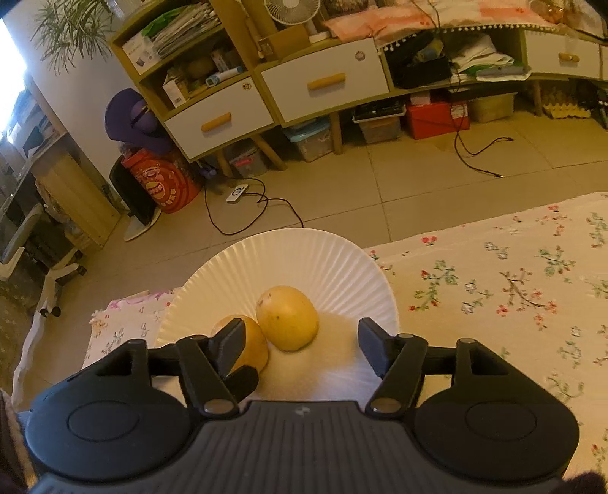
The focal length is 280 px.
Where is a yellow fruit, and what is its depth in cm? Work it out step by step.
Position in the image: (288, 318)
Edge pixels: (270, 288), (304, 346)
Span in pixels = sqrt((304 - 270)**2 + (346 - 288)**2) = 67 px
Real span ~ 5.0 cm
Depth = focal length * real span / span in pixels = 280 * 5.0 / 67 = 20.9 cm
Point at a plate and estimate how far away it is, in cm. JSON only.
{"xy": [345, 285], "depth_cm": 21.5}
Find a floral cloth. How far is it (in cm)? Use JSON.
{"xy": [520, 284], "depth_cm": 17.6}
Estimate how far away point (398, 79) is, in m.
0.71
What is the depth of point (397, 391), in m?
0.06
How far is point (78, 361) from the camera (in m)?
0.87
